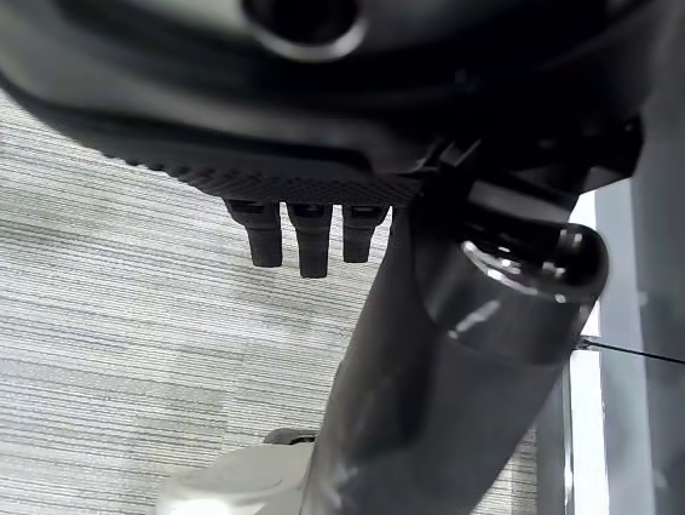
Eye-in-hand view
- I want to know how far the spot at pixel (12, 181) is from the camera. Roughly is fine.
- ~22 in.
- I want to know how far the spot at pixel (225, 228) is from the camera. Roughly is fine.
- ~23 in.
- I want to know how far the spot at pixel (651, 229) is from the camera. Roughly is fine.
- ~20 in.
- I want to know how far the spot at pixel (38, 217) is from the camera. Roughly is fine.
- ~22 in.
